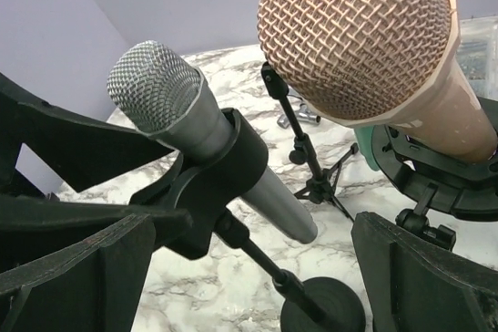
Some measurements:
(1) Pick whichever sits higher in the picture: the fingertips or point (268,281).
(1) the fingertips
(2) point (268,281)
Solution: (1)
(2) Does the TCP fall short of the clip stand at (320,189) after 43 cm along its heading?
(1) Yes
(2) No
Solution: (2)
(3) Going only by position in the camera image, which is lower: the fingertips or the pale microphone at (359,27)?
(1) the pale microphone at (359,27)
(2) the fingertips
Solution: (2)
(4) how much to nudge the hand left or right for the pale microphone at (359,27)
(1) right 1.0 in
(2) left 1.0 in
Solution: (1)
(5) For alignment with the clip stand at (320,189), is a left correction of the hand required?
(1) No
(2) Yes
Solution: (1)
